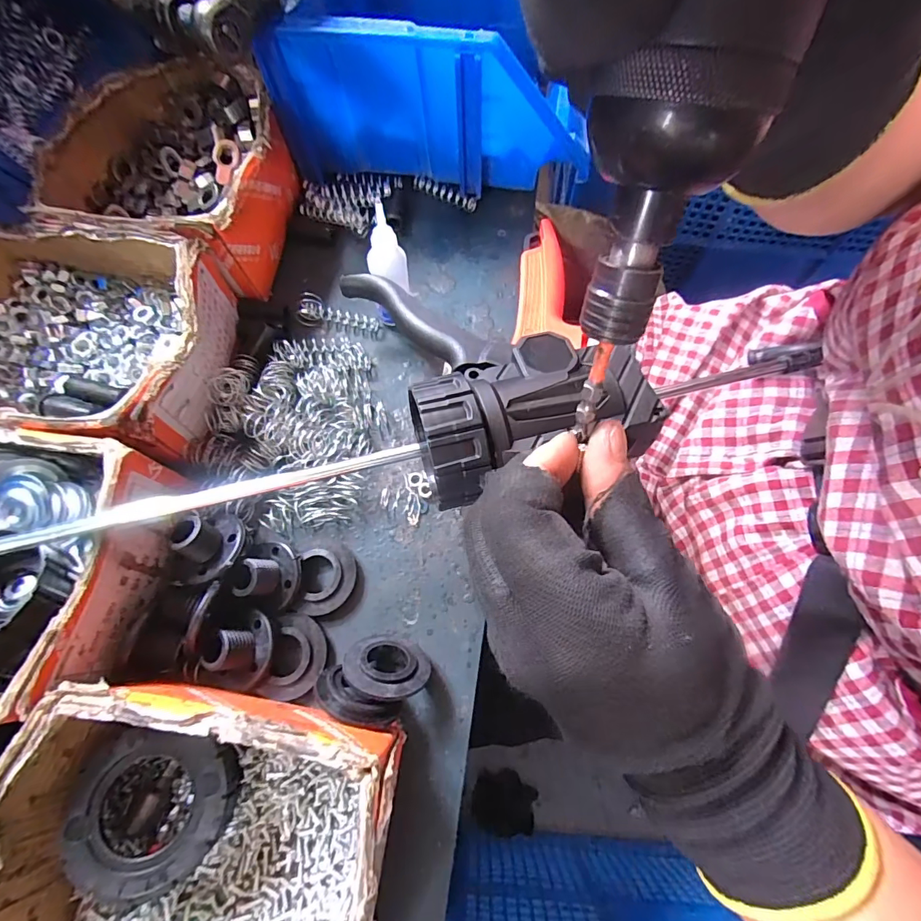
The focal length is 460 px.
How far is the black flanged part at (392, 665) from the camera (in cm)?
25.2
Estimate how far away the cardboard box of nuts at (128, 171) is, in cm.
34.5
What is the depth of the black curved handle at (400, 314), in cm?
29.3
